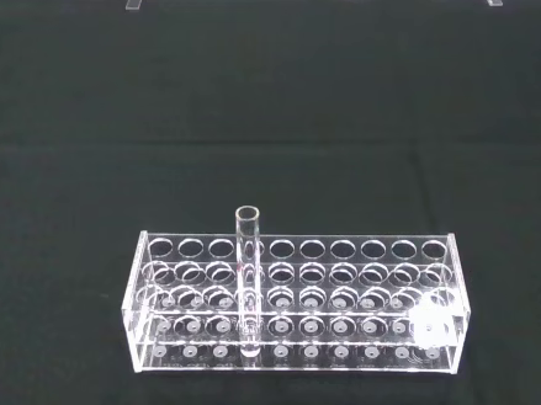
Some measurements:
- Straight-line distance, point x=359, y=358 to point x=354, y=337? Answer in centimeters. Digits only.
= 2.6
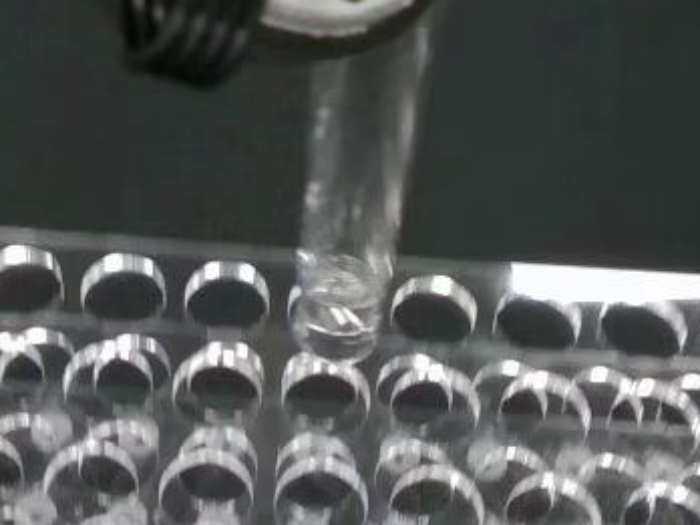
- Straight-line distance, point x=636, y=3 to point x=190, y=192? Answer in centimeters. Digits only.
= 18.8
